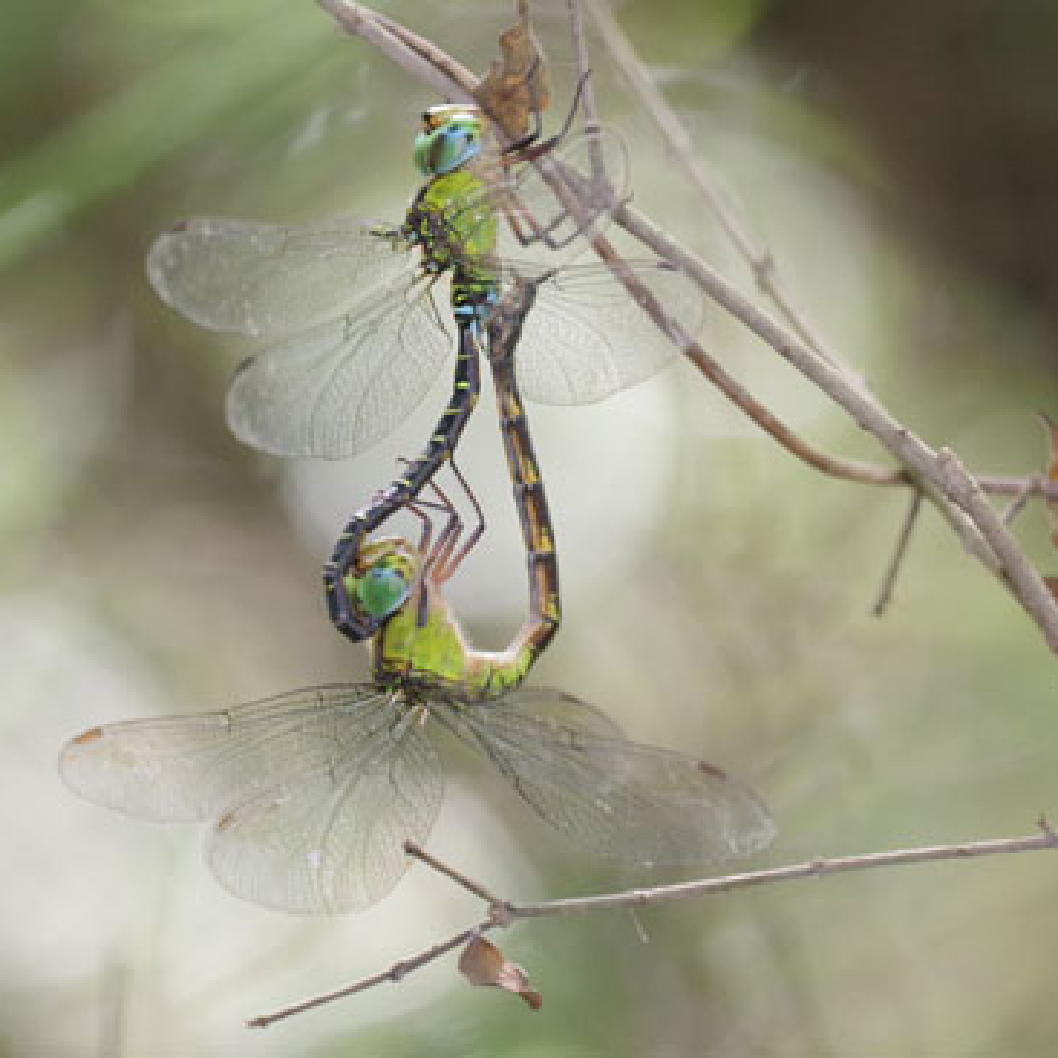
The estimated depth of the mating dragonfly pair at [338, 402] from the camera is 294 millimeters.
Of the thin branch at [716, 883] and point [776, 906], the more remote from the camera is point [776, 906].
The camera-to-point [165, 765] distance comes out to 299 millimeters.
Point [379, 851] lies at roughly 301 millimeters from the camera.
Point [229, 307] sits 296 millimeters from the camera.
